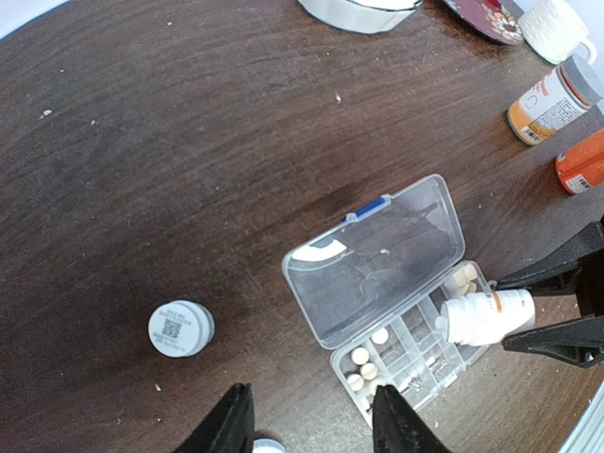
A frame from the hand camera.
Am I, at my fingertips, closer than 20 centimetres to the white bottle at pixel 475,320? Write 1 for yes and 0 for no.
1

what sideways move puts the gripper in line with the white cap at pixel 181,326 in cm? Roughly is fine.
left: 6

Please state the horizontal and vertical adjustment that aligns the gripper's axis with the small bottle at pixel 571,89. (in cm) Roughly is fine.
right: 24, up: 13

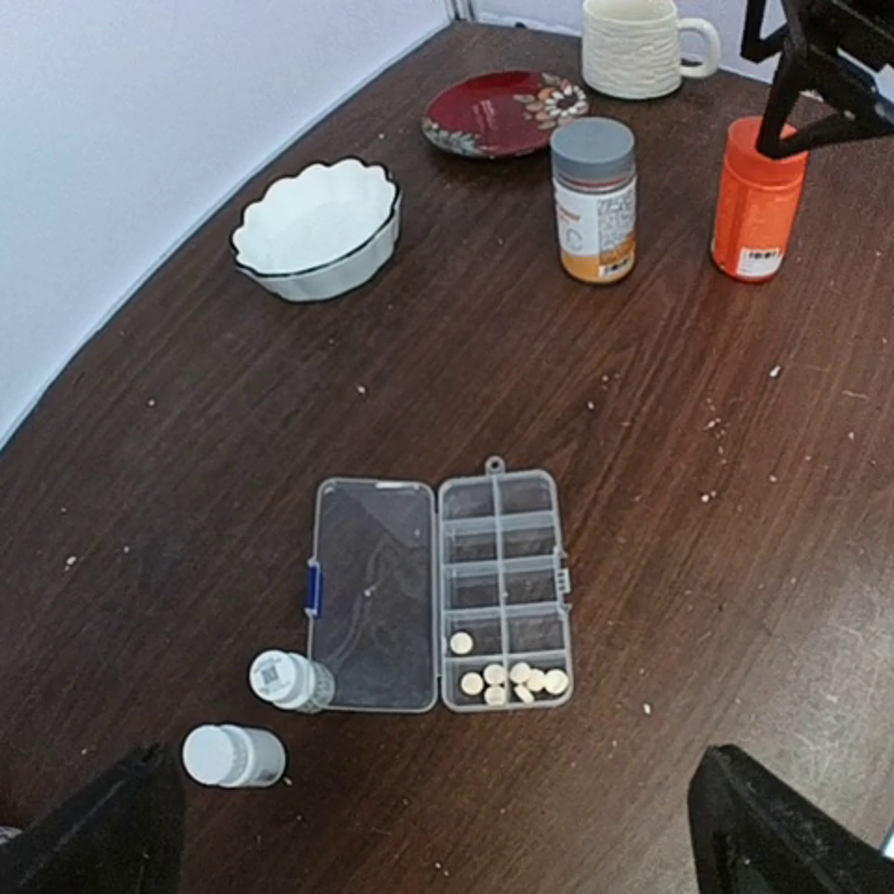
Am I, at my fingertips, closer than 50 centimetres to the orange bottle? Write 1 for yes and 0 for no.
1

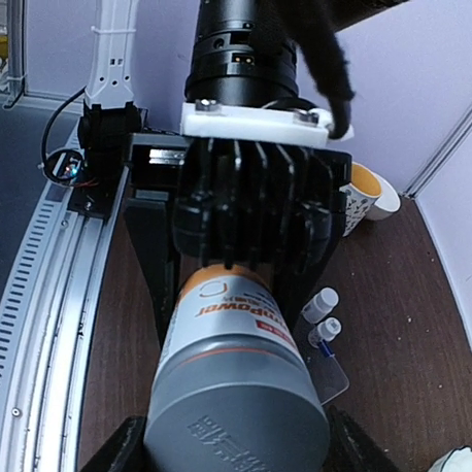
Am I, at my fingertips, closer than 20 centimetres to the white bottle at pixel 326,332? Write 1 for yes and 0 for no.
0

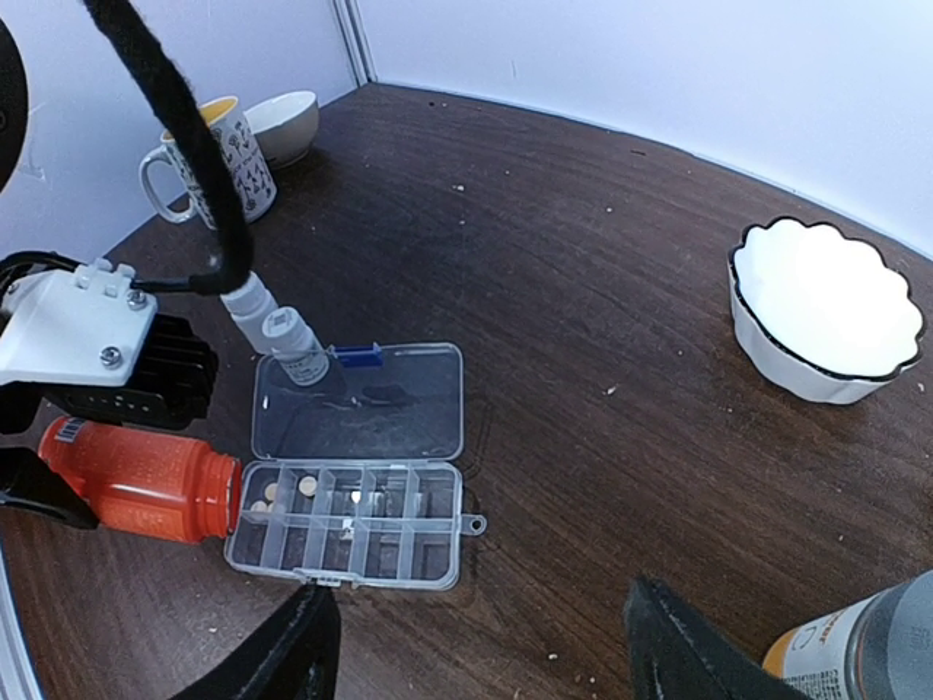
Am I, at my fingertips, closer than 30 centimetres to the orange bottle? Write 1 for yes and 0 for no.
1

